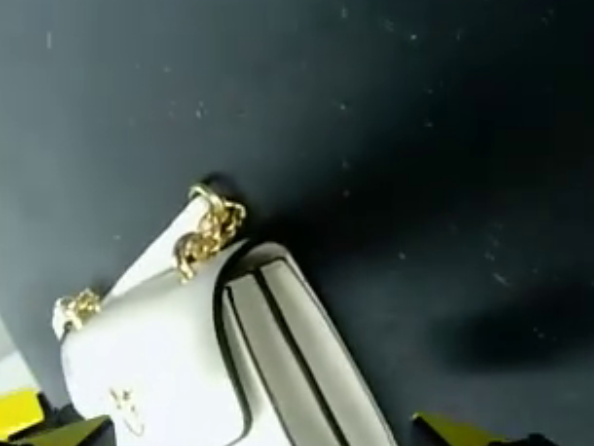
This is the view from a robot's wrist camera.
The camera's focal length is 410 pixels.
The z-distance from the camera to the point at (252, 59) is 14.6 cm.
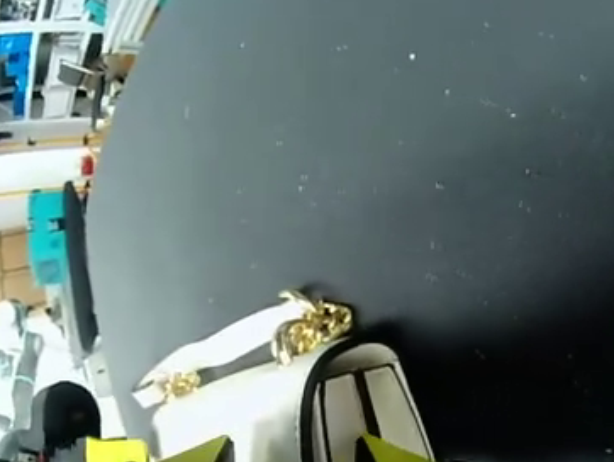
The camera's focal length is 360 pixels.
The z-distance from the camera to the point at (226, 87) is 21.1 cm.
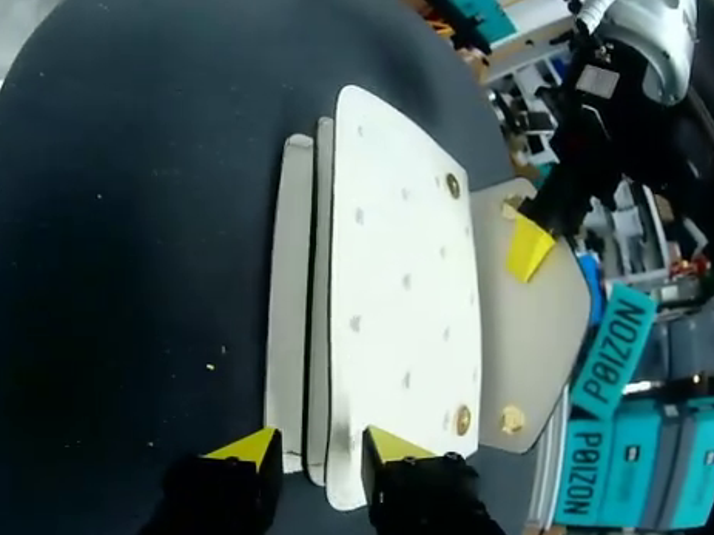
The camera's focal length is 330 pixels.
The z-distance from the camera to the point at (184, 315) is 13.1 cm.
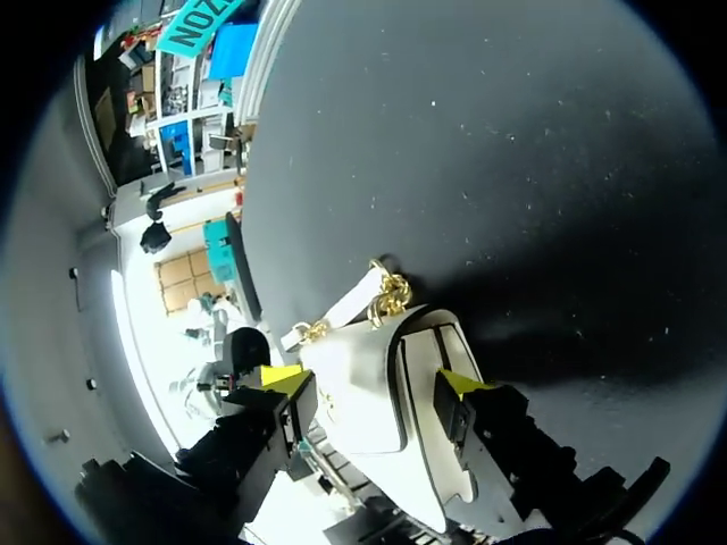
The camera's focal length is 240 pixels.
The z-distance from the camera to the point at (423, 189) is 11.2 cm.
